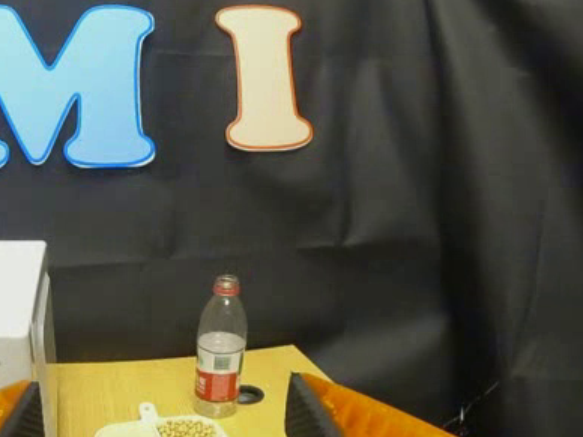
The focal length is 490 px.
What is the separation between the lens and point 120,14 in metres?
0.66

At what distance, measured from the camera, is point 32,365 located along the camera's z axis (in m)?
0.31

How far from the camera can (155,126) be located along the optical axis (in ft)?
2.33

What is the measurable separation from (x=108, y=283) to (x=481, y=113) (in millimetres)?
698

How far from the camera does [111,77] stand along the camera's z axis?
0.67m

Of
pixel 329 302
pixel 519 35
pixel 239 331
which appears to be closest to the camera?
pixel 239 331

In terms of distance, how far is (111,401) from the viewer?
569mm

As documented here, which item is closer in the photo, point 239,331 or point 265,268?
point 239,331

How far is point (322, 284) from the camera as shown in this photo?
85.7 cm

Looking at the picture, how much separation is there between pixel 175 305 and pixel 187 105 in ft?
1.21

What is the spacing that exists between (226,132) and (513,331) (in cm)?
60.7

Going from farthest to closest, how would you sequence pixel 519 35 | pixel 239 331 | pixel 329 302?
pixel 329 302, pixel 519 35, pixel 239 331

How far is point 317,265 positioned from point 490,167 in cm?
35.7

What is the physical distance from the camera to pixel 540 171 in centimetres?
70.5

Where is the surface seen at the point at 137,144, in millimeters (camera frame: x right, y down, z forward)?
(-234, -128, 699)

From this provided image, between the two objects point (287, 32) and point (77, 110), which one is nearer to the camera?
point (77, 110)

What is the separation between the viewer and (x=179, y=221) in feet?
2.43

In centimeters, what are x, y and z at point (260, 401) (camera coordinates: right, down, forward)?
(-2.9, 28.7, 62.3)

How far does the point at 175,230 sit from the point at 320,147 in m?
0.30

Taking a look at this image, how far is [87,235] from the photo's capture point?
67.8 centimetres

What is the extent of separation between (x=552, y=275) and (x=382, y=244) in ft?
1.05

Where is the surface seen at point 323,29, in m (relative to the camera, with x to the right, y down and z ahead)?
(0.077, -0.391, 0.832)

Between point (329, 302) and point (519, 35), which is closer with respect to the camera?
point (519, 35)
